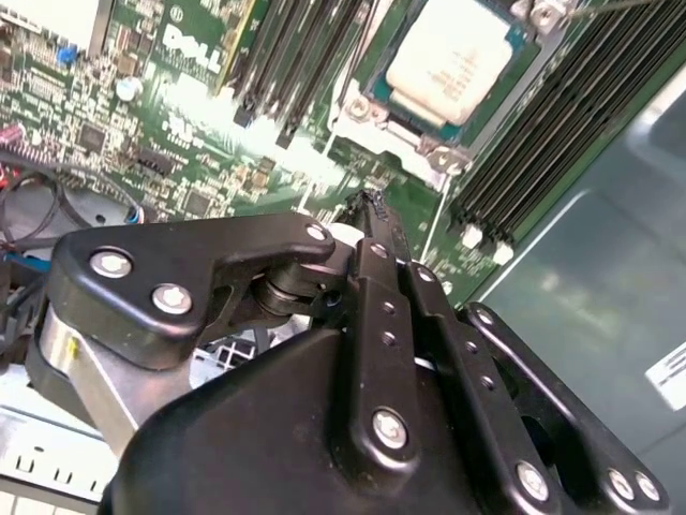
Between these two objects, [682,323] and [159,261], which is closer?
[159,261]

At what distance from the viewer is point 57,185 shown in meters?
0.215

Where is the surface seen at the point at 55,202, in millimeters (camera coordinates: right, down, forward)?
(-148, -27, 218)

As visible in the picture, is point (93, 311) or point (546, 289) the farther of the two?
point (546, 289)

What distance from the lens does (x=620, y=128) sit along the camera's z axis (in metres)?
0.199

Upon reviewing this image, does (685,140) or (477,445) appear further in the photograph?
(685,140)

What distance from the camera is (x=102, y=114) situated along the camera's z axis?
0.202m

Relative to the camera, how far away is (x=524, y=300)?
0.701 feet

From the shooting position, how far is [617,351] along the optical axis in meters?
0.155

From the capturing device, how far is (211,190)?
22.2 centimetres

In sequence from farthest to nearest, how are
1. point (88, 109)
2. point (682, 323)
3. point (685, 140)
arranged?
1. point (88, 109)
2. point (685, 140)
3. point (682, 323)

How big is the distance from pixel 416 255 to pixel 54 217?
19.7cm

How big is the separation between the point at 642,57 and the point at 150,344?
0.728ft

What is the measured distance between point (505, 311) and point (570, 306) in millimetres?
41

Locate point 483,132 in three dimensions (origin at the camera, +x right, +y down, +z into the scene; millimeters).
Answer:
(67, -58, 201)

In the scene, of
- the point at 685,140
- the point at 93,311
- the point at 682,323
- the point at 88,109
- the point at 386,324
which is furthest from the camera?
the point at 88,109

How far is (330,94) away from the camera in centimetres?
19.5

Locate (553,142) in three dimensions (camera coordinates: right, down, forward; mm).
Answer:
(101, -53, 201)

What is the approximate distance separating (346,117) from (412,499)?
166 millimetres

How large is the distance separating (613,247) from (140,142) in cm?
22.3

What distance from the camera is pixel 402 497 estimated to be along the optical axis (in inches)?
2.38

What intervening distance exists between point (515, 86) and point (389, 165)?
67 mm

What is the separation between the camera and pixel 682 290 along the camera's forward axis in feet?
0.473
